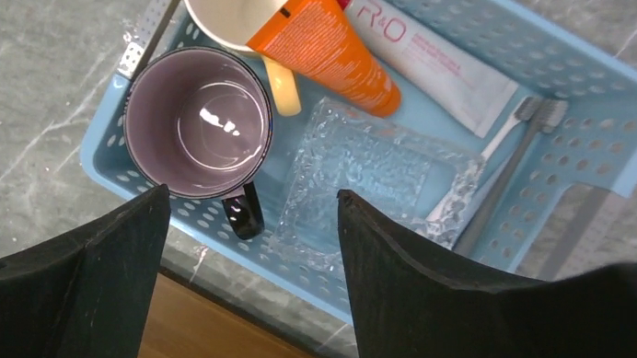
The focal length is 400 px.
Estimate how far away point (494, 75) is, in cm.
29.7
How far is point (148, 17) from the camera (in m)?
0.235
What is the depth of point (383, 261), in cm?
8.8
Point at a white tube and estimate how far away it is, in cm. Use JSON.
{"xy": [430, 64], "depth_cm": 28.5}
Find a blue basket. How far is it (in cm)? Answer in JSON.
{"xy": [513, 15], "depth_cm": 22.6}
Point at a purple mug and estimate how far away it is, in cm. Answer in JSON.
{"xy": [197, 121], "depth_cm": 27.8}
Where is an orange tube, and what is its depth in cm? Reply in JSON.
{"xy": [324, 41], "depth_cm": 20.6}
